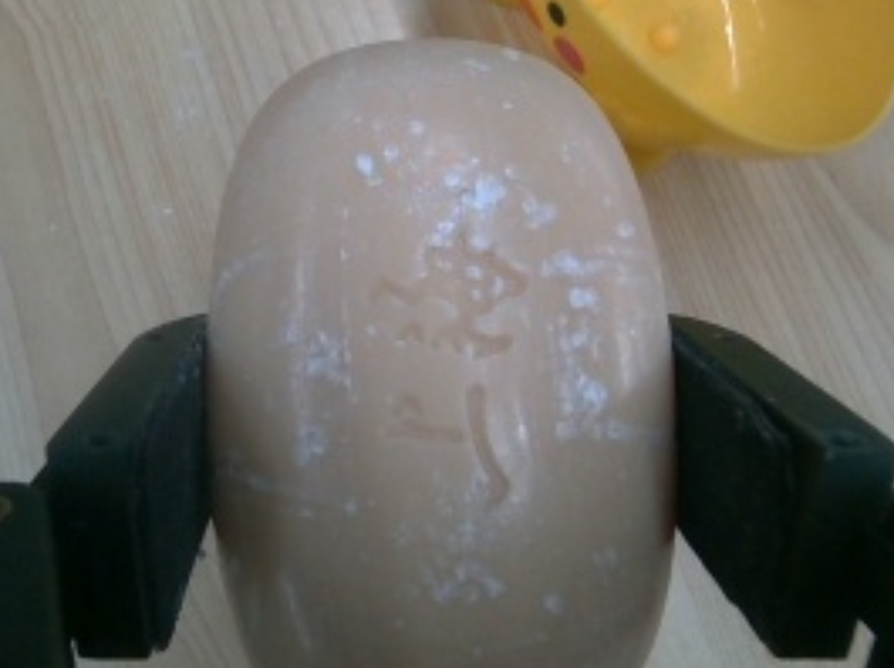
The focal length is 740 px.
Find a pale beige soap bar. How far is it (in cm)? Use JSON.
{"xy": [440, 355], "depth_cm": 7.6}
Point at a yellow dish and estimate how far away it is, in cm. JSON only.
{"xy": [727, 28], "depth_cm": 18.0}
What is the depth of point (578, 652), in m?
0.077
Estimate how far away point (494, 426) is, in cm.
7.6
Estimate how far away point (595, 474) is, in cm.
7.8
